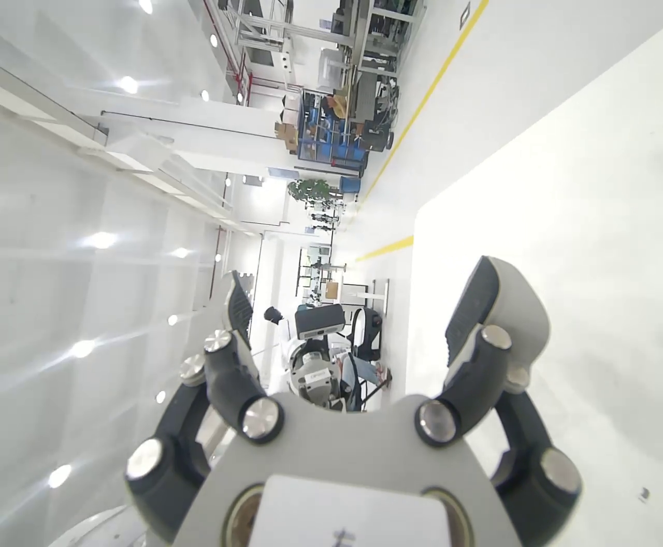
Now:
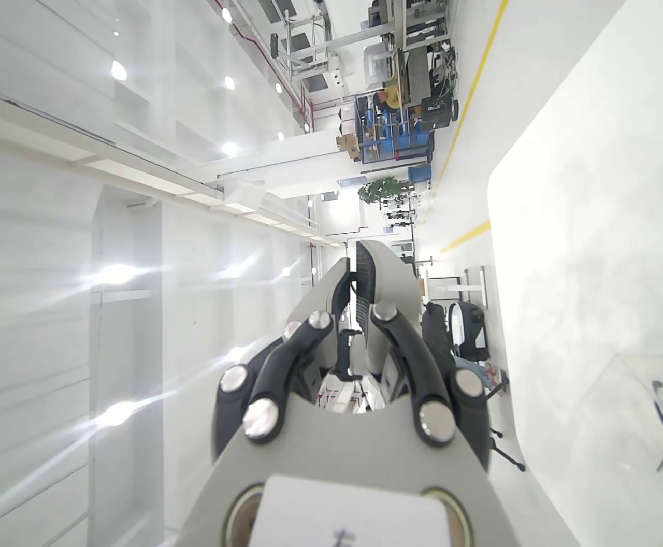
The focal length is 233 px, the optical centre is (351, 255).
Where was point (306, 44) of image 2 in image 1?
[259, 12]
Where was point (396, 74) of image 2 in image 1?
[347, 87]
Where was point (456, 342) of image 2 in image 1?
[356, 343]
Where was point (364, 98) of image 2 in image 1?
[312, 95]
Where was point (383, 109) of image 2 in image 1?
[328, 114]
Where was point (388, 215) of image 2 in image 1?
[312, 216]
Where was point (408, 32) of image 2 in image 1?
[365, 54]
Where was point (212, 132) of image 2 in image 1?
[106, 55]
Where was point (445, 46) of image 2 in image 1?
[392, 83]
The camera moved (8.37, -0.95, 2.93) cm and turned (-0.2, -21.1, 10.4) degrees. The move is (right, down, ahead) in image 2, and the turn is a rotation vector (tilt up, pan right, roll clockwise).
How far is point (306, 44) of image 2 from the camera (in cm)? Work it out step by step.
Match in image 1: (259, 12)
Lens distortion: small
Without the rotation = (259, 12) rotated by (0.2, 21.1, -10.4) degrees = (311, 46)
Disparity in x = 311 − 306 = 5 px, too small to triangulate
Depth by eye ≈ 384.0 cm
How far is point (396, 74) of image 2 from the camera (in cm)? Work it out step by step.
Match in image 1: (347, 87)
Lens distortion: small
Without the rotation = (347, 87) rotated by (0.2, 21.1, -10.4) degrees = (403, 75)
Disparity in x = 403 − 396 = 7 px, too small to triangulate
Depth by eye ≈ 345.9 cm
